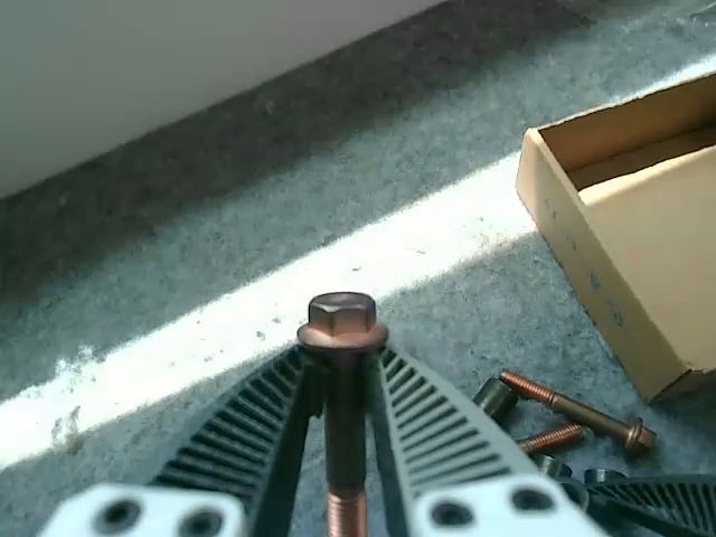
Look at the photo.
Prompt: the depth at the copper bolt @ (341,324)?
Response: 117 mm.

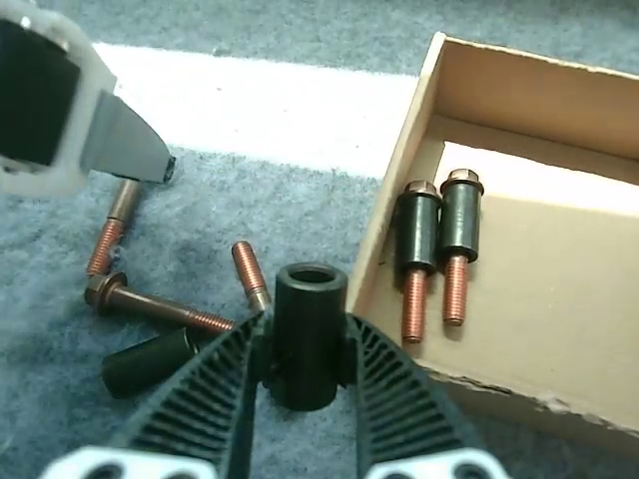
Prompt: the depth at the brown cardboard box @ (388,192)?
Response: 170 mm.

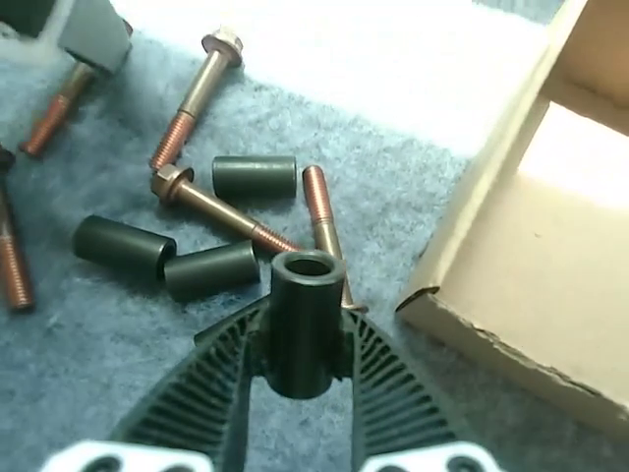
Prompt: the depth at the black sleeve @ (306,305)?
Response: 109 mm.

